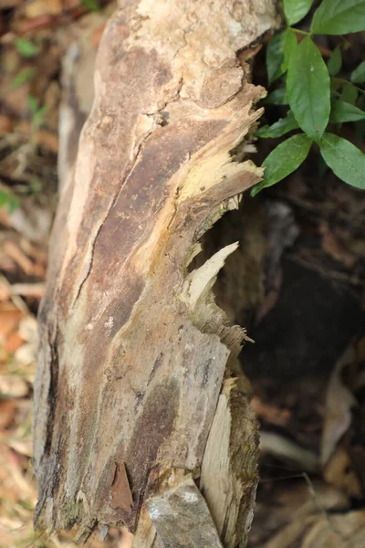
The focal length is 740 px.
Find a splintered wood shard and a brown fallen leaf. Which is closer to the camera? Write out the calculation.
Splintered wood shard: at (183, 518), depth ≈ 42.3 cm
Brown fallen leaf: at (270, 412), depth ≈ 68.3 cm
Depths: 42.3 < 68.3
Closer to the camera: splintered wood shard
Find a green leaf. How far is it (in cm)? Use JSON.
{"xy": [308, 89], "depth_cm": 45.5}
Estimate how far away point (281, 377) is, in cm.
68.9
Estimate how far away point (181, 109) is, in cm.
45.5
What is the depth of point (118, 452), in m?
0.440
